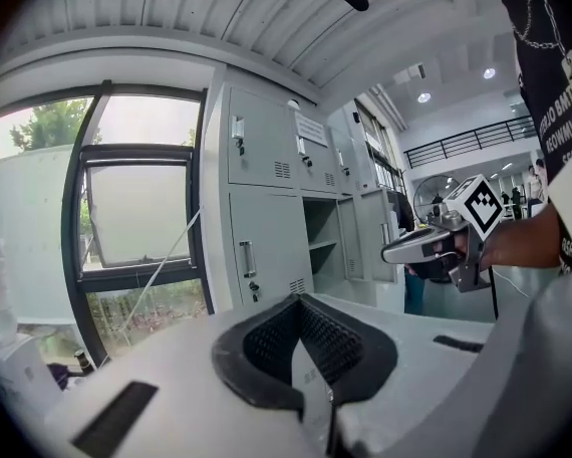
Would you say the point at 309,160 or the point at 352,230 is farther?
the point at 352,230

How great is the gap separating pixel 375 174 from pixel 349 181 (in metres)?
2.87

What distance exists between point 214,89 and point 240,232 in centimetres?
115.0

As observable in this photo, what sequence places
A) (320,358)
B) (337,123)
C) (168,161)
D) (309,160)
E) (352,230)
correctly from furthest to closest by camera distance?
(337,123) > (168,161) > (352,230) > (309,160) > (320,358)

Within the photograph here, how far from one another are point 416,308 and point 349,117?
9.500ft

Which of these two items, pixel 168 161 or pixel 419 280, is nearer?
pixel 168 161

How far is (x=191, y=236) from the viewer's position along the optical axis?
963 mm

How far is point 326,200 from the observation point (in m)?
0.72

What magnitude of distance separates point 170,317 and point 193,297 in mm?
238

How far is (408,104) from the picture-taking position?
3723mm

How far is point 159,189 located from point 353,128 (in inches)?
106.70

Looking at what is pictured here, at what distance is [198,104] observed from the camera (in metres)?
1.05

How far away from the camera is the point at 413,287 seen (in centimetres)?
128.9

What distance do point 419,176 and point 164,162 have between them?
7.63 meters

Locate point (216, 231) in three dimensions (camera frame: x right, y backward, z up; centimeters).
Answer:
(-23.1, -48.3, -1.0)

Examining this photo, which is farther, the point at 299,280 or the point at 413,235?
the point at 299,280

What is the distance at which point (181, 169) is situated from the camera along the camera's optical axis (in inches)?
39.76

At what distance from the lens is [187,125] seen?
1.01m

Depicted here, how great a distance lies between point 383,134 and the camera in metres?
4.54

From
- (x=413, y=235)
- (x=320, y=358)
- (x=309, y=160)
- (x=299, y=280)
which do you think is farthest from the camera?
(x=309, y=160)

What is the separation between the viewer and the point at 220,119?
0.43m

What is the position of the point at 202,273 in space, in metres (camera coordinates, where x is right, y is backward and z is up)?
(-0.570, -0.956, -0.306)

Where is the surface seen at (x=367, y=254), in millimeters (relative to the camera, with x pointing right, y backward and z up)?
(374, -638, -121)
